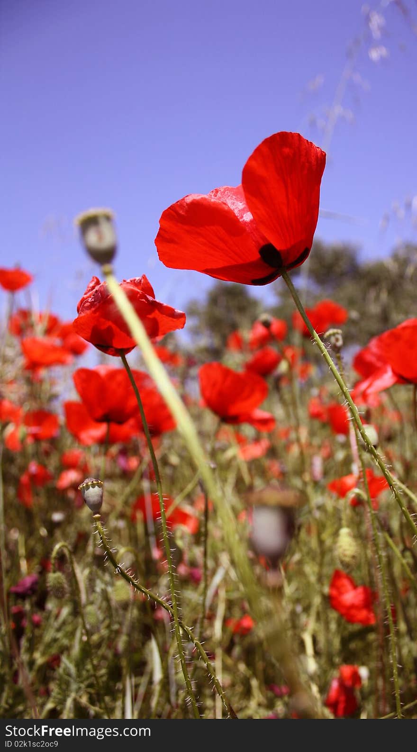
Question: How much farther than the poppy seed pod at (98, 234) is the red poppy flower at (249, 216) from the camera, in inches?
Answer: 3.5 inches

Question: Estimate the true distance between the red poppy flower at (249, 216) and the red petal at (285, 192). Measure in inches.
Answer: 1.2 inches

Question: How far is the red petal at (285, 192) from where the picture was taken, in inches?
Answer: 10.1 inches

Question: Estimate the camera's range to the point at (99, 226). Measure in inches.
Answer: 7.8 inches

Question: Find the distance between the point at (263, 274) and the camera. Measure in inches.
Answer: 11.2 inches

